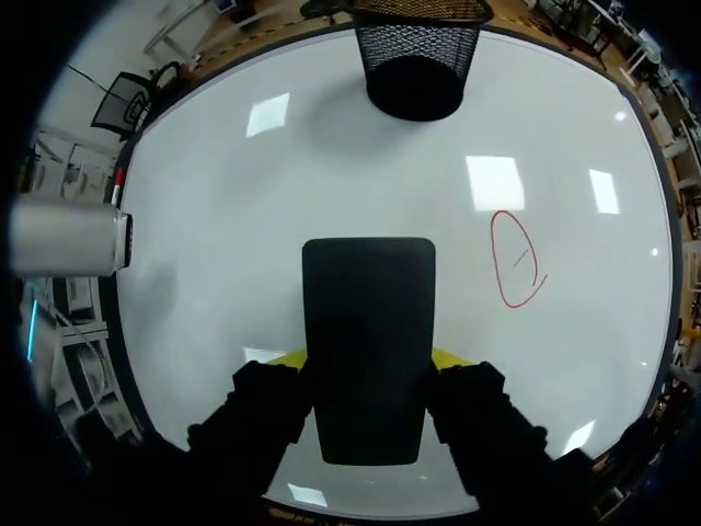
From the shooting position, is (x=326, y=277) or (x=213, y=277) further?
(x=213, y=277)

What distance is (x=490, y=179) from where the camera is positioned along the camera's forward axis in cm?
14.4

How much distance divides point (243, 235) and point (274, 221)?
0.032 meters

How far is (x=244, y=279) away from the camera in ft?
0.558

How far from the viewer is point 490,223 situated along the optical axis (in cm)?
14.3

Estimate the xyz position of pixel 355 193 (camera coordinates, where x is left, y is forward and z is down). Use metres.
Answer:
(0.006, 0.158, -0.049)

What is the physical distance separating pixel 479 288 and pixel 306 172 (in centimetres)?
15.3

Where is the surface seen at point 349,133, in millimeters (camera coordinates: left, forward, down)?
(11, 160, -102)

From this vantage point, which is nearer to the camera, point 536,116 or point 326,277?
point 326,277

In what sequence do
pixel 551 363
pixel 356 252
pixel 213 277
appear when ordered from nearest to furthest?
pixel 356 252, pixel 551 363, pixel 213 277

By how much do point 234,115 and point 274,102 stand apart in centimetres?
5.1

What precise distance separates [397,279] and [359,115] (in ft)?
0.484

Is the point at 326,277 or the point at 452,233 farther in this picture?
the point at 452,233

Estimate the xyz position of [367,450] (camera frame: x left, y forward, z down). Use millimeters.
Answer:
(-2, 86, 92)

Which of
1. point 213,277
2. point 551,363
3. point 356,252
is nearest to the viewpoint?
point 356,252

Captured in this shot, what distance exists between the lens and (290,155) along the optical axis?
0.167 metres

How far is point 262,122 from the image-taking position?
0.569ft

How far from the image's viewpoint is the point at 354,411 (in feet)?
0.282

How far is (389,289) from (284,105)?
0.653 feet

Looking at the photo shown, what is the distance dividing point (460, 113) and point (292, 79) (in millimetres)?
166

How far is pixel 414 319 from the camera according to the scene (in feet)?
0.275

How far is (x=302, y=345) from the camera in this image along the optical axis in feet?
0.530

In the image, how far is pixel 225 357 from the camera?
0.173m
